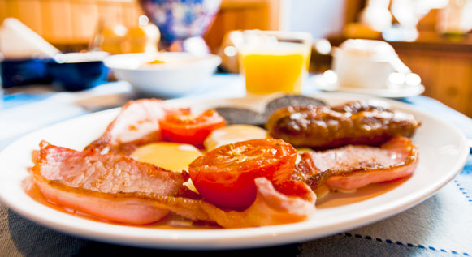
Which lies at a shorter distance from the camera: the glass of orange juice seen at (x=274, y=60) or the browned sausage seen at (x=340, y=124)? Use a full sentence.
When the glass of orange juice seen at (x=274, y=60) and the browned sausage seen at (x=340, y=124) are compared by distance to the camera, the closer is the browned sausage.
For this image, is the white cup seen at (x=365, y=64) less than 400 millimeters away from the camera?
no
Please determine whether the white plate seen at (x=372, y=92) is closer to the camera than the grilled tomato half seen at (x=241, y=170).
no
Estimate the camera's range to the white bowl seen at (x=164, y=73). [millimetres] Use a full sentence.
The white bowl seen at (x=164, y=73) lies at roughly 496 millimeters from the camera.
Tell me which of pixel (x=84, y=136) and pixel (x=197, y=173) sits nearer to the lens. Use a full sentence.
Weighing pixel (x=84, y=136) against pixel (x=197, y=173) for camera distance, the nearer is pixel (x=197, y=173).
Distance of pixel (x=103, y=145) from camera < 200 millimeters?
no
